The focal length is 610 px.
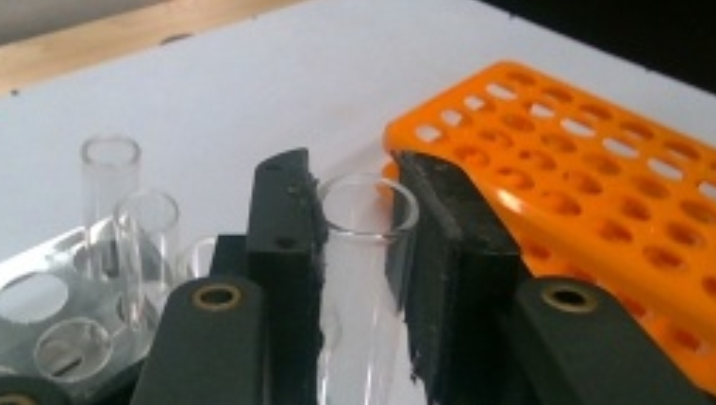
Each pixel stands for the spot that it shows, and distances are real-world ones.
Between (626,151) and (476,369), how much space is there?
0.269m

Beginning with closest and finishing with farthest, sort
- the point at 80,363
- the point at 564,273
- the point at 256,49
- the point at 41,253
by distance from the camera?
the point at 80,363 < the point at 41,253 < the point at 564,273 < the point at 256,49

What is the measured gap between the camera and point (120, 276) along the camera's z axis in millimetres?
165

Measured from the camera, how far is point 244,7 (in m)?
0.549

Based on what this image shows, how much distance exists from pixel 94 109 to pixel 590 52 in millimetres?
386

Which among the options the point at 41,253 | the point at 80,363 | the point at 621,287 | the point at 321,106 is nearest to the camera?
the point at 80,363

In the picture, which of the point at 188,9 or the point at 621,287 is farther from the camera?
the point at 188,9

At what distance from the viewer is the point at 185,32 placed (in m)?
0.494

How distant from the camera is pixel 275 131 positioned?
367mm

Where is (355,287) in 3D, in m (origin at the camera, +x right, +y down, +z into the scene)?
(-0.001, 0.012, 0.088)

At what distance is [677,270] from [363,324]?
0.680ft

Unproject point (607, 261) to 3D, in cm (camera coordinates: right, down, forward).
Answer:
(9.7, 2.3, 25.2)

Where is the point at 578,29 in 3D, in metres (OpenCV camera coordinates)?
(0.391, -0.309, 1.139)

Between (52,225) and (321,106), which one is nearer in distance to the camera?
(52,225)

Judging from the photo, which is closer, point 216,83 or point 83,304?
point 83,304

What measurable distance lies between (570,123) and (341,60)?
18.0 centimetres

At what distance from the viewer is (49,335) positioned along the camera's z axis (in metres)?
0.150

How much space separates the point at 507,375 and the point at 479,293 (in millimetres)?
12

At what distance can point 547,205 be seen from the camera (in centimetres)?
27.5

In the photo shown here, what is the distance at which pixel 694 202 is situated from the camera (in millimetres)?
288

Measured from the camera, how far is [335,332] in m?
0.091

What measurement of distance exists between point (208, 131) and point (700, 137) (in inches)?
12.70

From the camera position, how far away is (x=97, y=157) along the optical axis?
0.151 m
